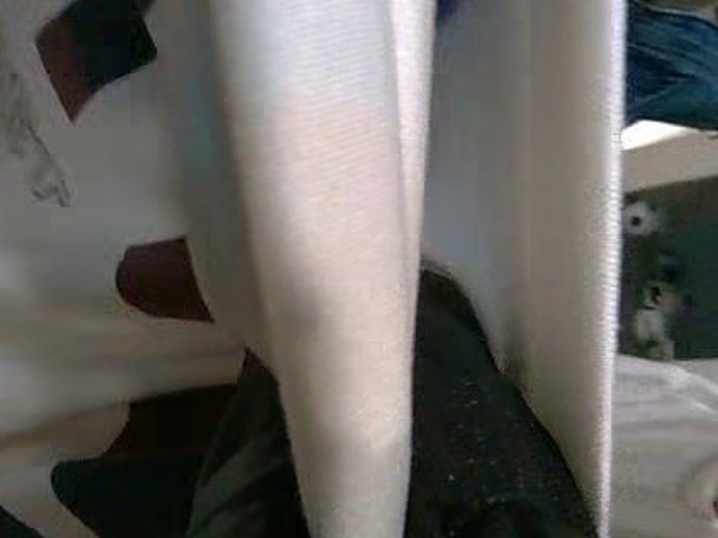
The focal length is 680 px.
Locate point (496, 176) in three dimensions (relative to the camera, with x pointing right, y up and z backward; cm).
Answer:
(1.5, 1.0, -7.5)

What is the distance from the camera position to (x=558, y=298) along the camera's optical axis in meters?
0.070

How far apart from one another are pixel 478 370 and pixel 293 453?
2.3 centimetres

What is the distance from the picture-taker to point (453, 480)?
0.195 feet

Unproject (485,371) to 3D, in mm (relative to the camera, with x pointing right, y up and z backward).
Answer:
(13, -11, -71)

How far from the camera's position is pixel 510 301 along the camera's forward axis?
0.075 m

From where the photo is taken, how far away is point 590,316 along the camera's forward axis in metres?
0.068

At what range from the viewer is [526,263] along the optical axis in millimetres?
72

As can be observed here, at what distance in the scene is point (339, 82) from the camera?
5.6 cm

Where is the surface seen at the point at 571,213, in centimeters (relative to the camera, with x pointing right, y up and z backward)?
(2.1, 0.6, -6.8)

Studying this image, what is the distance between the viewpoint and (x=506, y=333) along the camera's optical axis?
76mm

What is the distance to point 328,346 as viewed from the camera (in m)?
0.054

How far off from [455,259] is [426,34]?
29mm

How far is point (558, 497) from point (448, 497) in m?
0.010

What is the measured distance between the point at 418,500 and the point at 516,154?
0.037m

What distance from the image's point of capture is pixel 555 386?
2.76 inches
